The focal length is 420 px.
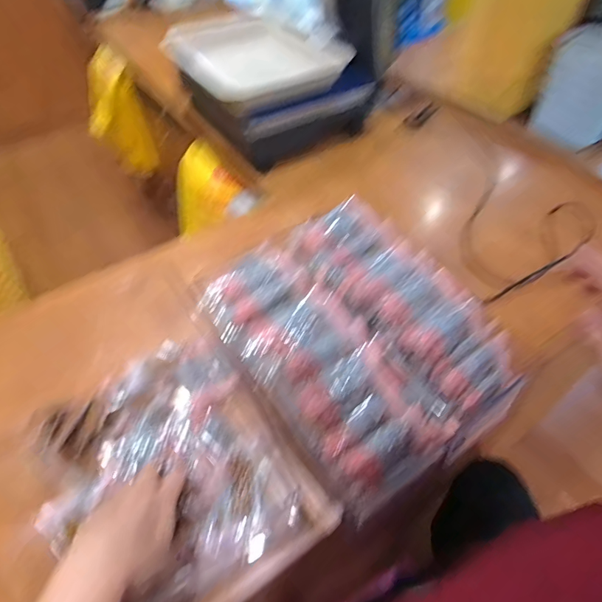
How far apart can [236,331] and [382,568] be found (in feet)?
2.770

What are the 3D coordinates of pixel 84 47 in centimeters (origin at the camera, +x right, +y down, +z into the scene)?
(-107.1, -125.4, 207.6)

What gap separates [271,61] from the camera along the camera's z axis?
2.805 ft

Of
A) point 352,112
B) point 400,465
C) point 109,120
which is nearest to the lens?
point 400,465

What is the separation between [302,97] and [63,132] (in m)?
2.037

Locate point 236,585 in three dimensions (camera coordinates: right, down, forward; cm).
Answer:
(-5.8, 25.4, 37.4)

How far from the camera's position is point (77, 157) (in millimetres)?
2284

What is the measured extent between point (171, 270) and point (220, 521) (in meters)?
0.429

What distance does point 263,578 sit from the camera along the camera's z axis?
1.244 ft

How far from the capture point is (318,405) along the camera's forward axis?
342mm

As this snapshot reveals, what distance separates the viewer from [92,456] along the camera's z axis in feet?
1.406

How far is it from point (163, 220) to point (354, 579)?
1.510 meters

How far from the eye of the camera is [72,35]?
2.047m

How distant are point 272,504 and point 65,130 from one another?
97.74 inches

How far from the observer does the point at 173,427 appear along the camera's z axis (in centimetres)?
45.8

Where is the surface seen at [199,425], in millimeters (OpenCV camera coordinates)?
(-112, 137, 462)

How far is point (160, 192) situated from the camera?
64.75 inches

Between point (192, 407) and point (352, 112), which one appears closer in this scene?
point (192, 407)

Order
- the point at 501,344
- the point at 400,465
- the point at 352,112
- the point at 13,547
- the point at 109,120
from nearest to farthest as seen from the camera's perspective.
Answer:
the point at 400,465 → the point at 501,344 → the point at 13,547 → the point at 352,112 → the point at 109,120

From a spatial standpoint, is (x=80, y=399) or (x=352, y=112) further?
(x=352, y=112)

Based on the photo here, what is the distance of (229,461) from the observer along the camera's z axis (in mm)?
443

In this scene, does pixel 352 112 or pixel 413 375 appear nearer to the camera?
pixel 413 375

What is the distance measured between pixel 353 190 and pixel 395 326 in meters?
0.445
